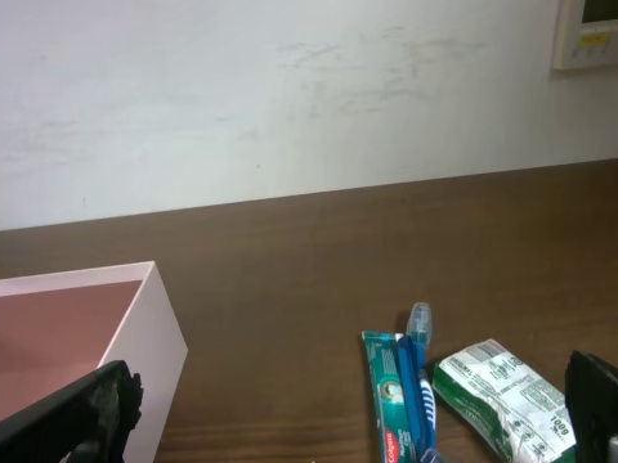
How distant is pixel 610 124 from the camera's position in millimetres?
580

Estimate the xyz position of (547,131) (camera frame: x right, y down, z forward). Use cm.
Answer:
(34.8, -14.5, 58.5)

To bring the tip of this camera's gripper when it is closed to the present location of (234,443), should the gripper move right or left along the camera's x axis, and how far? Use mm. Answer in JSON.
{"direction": "left", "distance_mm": 54}

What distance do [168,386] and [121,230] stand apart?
34.1 centimetres

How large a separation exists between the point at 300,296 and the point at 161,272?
0.178 meters

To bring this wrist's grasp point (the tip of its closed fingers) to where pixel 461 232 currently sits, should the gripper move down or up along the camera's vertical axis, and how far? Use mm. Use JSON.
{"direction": "up", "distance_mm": 34}

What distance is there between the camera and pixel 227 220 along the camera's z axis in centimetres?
58.8

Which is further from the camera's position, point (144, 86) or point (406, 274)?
point (144, 86)

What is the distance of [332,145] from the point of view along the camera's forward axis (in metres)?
0.596

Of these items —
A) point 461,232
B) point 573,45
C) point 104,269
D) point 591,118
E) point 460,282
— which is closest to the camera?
point 104,269

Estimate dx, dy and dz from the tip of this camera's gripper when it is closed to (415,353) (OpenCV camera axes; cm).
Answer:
(7.2, 5.4, 20.5)

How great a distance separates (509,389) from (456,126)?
0.424 m

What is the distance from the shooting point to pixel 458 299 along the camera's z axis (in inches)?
14.75

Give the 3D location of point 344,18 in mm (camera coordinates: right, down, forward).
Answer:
(45, -266, 517)

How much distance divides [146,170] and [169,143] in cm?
5.6

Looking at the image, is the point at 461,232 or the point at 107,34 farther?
the point at 107,34

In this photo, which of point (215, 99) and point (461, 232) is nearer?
point (461, 232)

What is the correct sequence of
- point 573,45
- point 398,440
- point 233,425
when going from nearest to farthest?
point 398,440
point 233,425
point 573,45

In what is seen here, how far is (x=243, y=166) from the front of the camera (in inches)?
24.04

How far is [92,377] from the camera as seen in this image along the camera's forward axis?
85 millimetres

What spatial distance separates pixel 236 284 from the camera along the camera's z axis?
0.446 m

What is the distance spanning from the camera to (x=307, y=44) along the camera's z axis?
0.532 metres

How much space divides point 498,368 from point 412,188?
0.373 m

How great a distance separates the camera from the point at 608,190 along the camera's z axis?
0.520 meters

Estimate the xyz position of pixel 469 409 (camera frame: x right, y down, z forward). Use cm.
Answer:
(10.0, 11.1, 25.4)

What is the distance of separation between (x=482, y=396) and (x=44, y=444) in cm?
24.0

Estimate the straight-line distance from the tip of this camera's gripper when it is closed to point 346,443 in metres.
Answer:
0.201
